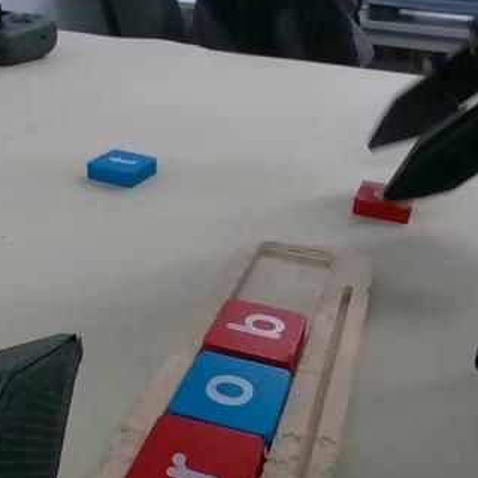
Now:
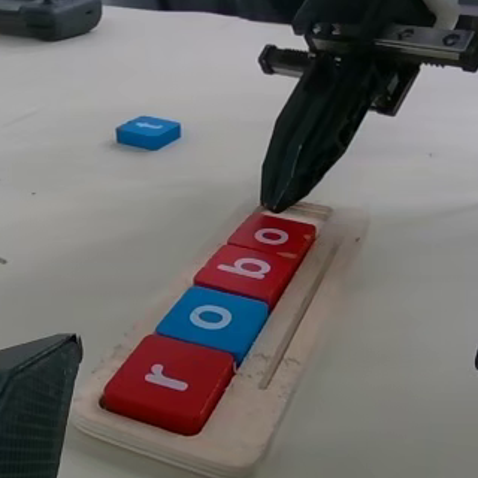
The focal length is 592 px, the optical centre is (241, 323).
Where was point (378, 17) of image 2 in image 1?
moved
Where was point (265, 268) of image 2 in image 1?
[279, 325]
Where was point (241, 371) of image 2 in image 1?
[272, 456]
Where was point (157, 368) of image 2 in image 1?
[179, 458]
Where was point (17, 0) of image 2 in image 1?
out of view
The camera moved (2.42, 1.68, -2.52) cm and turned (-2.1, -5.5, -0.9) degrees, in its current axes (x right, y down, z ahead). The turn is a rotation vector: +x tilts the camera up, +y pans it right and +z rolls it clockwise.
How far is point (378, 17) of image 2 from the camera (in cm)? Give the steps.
Same point in image 1: it moved, so can't triangulate
Depth by eye ≈ 24.2 cm
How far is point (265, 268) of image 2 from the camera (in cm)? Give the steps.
Same point in image 1: (279, 325)
Lens distortion: small
Without the rotation = (279, 325) rotated by (2.1, 5.5, 0.9) degrees = (337, 304)
Disparity in x = 337 - 265 = 72 px
Pixels from centre = 337 - 241 = 96 px
Depth = (focal length * move right - pixels from centre * move ahead) / disparity = (592 * 2.42 - 96 * (-2.52)) / 72 = (1432.64 - (-241.92)) / 72 = 1674.56 / 72 = 23.3 cm
